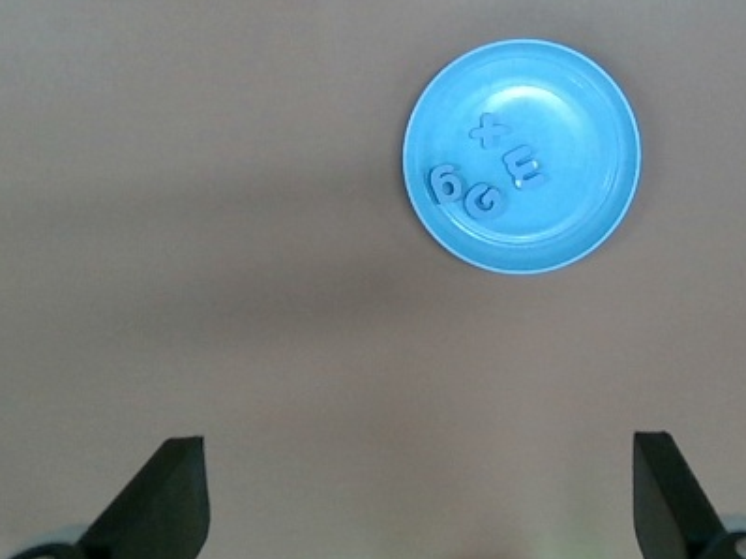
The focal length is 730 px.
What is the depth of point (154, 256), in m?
0.647
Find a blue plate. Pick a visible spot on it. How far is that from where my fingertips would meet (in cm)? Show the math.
Where the fingertips would meet: pixel (419, 447), depth ≈ 16.4 cm
Blue plate: pixel (523, 147), depth ≈ 61.9 cm
Ahead = object depth - fingertip depth = 61.9 - 16.4 = 45.5 cm
Right of the fingertips ≈ 5.9 cm
Down from the fingertips ≈ -9.0 cm
Distance = √(ahead² + right² + down²) = √(45.5² + 5.9² + (-9.0)²) = 46.8 cm
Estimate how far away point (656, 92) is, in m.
0.615
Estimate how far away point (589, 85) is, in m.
0.602
